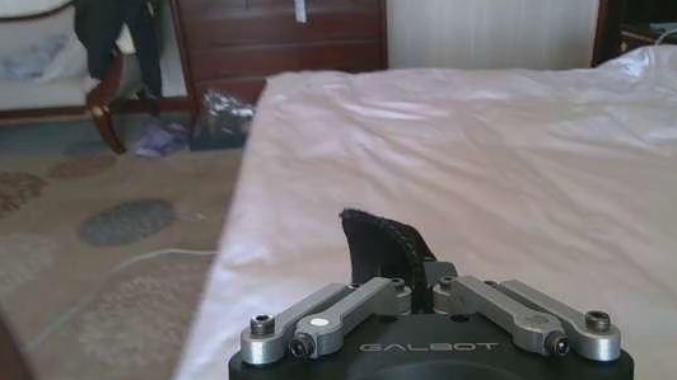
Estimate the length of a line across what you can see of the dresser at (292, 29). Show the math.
Physical size: about 116.0 cm
Edge pixels: (178, 40), (386, 20)
Size in the image = sqrt((386 - 178)^2 + (40 - 20)^2) = 209 px
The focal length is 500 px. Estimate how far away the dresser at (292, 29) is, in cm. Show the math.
Distance from the camera = focal length * physical size / size in the image = 500 * 116.0 / 209 = 277.5 cm
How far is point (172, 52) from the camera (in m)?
2.929
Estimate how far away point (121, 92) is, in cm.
255.5
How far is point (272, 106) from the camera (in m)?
1.214
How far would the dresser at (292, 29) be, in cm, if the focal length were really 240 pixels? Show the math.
Distance from the camera = focal length * physical size / size in the image = 240 * 116.0 / 209 = 133.2 cm
